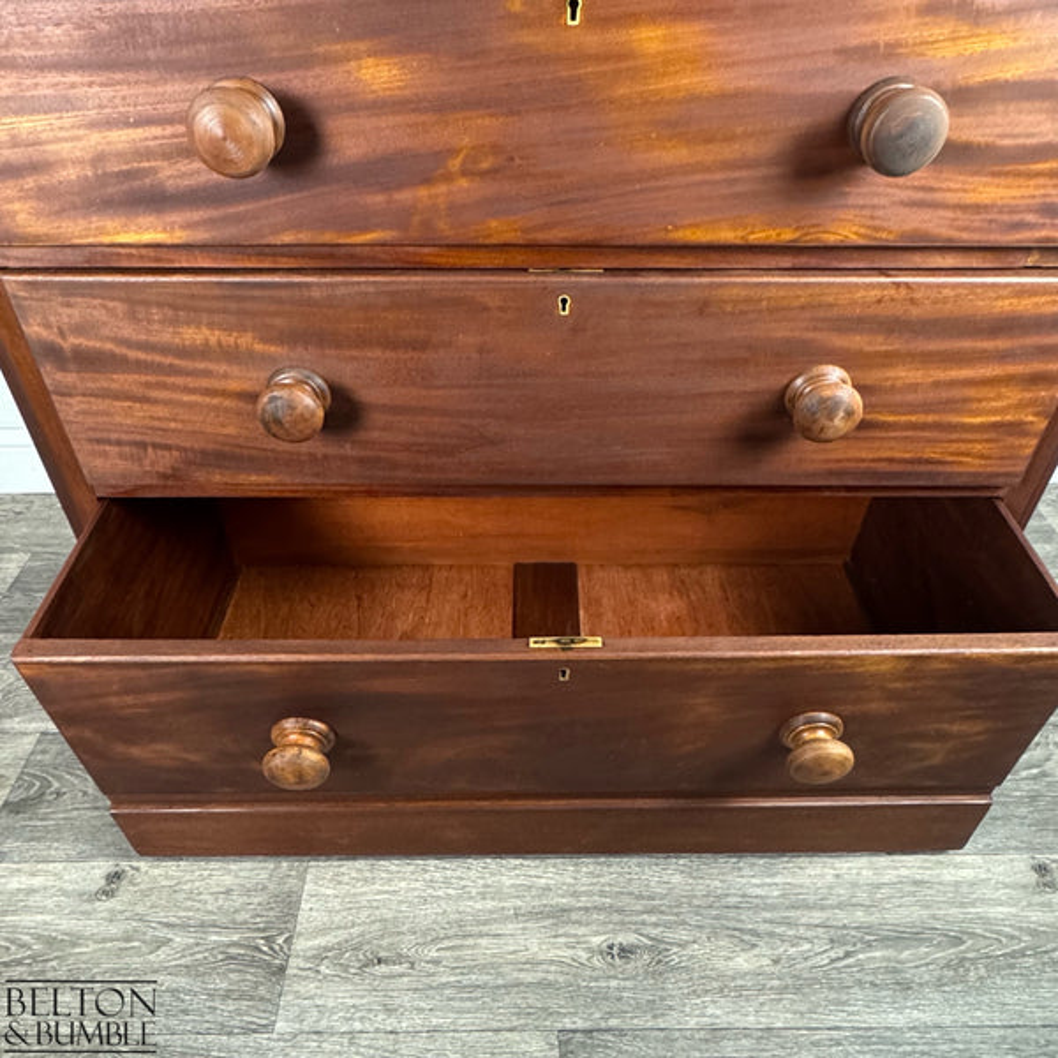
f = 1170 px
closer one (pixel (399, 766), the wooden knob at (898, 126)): The wooden knob at (898, 126).
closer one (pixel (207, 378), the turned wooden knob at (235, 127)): The turned wooden knob at (235, 127).
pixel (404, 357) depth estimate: 76.2 cm.
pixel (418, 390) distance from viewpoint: 77.5 cm.
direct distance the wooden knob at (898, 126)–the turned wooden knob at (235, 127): 36.6 cm.
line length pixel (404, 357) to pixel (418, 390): 2.6 cm.
